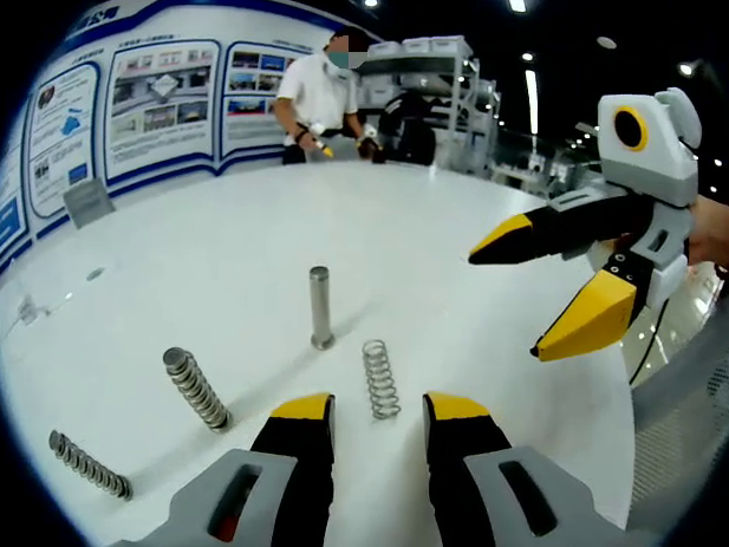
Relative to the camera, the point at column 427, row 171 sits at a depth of 46.7 in.
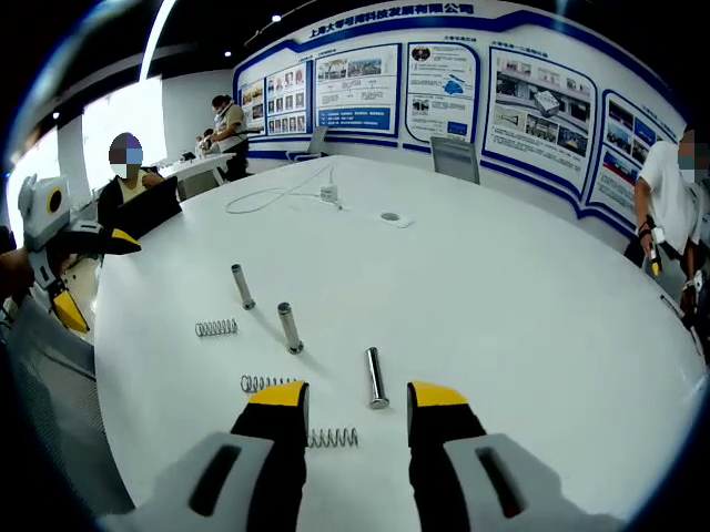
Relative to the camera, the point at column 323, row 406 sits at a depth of 6.8 in.
